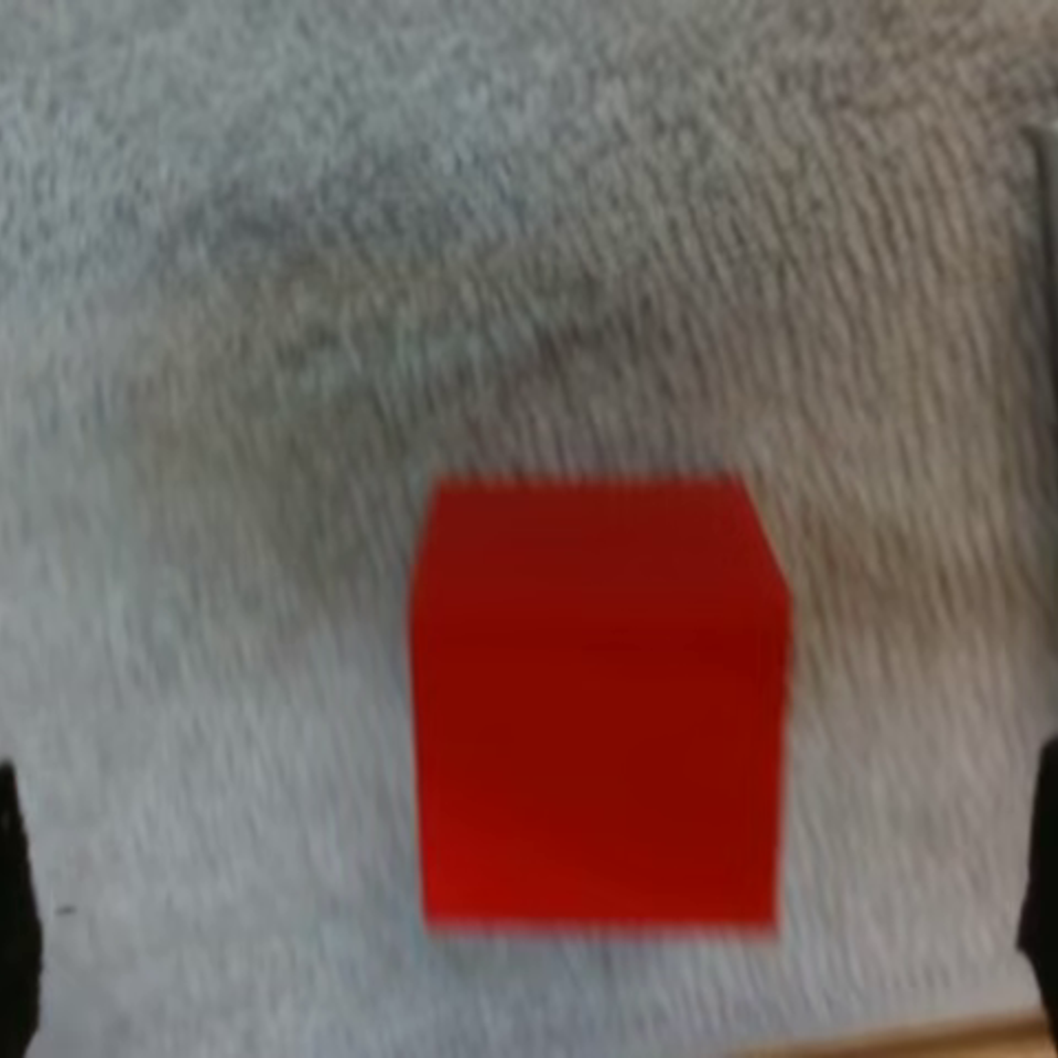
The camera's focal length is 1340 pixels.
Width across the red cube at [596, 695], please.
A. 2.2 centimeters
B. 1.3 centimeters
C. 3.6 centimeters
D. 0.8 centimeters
C.
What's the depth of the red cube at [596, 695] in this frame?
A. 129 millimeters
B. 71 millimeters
A.
